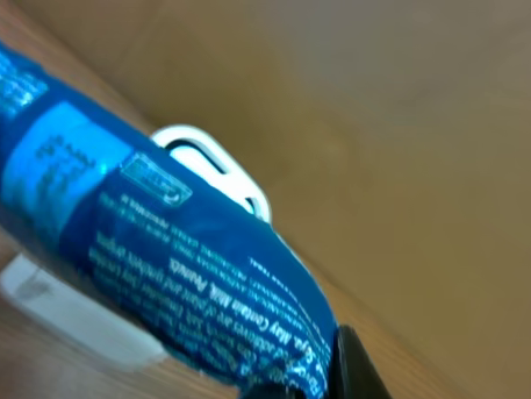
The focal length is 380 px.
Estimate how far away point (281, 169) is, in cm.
32.6
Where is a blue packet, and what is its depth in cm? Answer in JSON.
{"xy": [114, 214], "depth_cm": 7.0}
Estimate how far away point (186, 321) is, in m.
0.072
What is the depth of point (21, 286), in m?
0.203
